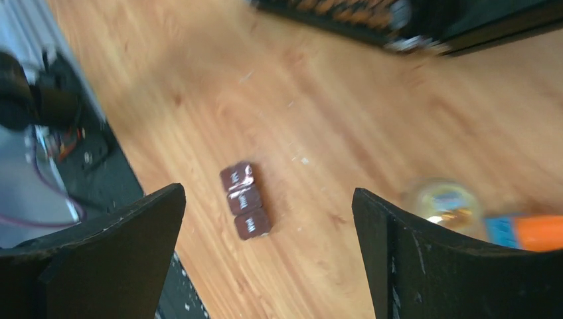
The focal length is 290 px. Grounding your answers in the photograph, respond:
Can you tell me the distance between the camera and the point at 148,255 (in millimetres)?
111

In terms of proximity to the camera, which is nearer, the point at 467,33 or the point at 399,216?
the point at 399,216

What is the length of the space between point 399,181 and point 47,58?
57.6 centimetres

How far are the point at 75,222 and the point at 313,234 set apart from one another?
1.198 feet

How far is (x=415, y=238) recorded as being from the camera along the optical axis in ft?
0.262

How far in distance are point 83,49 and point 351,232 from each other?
0.493 meters

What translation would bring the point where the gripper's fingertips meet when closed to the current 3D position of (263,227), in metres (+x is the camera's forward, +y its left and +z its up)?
(0.171, 0.011, -0.060)

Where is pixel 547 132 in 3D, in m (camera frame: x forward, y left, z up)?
(0.266, -0.253, 0.024)

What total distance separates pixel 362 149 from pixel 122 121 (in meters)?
0.345

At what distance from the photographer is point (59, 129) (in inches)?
16.53

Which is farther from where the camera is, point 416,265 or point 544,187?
point 544,187

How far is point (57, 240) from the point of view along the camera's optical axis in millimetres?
78

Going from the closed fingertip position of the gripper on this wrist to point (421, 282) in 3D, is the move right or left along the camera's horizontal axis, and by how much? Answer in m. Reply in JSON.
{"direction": "right", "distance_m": 0.044}

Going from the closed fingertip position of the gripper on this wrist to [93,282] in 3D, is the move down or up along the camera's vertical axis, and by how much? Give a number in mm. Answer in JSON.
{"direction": "down", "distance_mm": 17}

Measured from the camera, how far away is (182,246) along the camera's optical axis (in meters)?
0.375

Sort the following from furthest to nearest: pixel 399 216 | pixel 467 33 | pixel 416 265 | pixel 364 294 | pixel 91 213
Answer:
pixel 91 213
pixel 364 294
pixel 467 33
pixel 399 216
pixel 416 265

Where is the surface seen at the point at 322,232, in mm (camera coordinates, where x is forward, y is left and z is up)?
(322, -50, -85)

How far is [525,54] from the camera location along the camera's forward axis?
275mm

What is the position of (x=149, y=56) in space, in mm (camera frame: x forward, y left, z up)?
(414, 188, 149)

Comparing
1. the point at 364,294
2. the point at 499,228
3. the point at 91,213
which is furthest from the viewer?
the point at 91,213

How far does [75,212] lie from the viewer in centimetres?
43.1

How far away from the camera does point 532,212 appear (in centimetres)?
26.5

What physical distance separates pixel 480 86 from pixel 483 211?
125mm

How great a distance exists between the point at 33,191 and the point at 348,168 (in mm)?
501

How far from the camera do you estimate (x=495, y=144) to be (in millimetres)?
277

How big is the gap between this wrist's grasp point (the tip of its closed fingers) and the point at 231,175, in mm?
193

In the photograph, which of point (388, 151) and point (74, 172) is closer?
point (388, 151)
